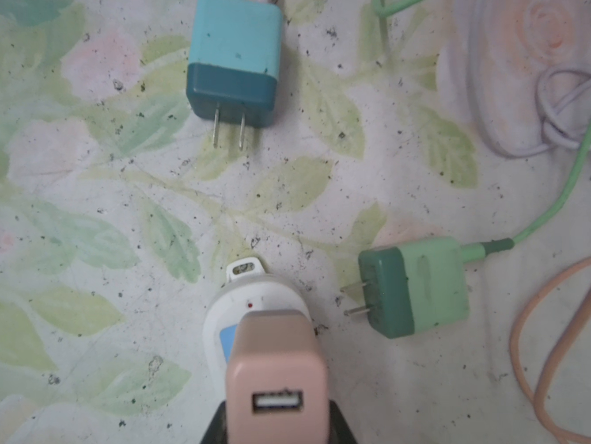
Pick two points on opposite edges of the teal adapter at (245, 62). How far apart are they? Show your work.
Actual size ≈ 4.0 cm
Edges: (189, 56), (279, 66)
Apparent size = √((279 - 189)² + (66 - 56)²) = 91 px
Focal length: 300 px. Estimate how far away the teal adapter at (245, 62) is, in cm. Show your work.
Depth = focal length × actual size / apparent size = 300 × 4.0 / 91 = 13.2 cm
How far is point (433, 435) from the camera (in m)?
0.174
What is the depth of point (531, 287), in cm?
17.8
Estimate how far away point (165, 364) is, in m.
0.158
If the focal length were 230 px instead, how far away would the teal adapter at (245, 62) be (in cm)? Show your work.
Depth = focal length × actual size / apparent size = 230 × 4.0 / 91 = 10.1 cm
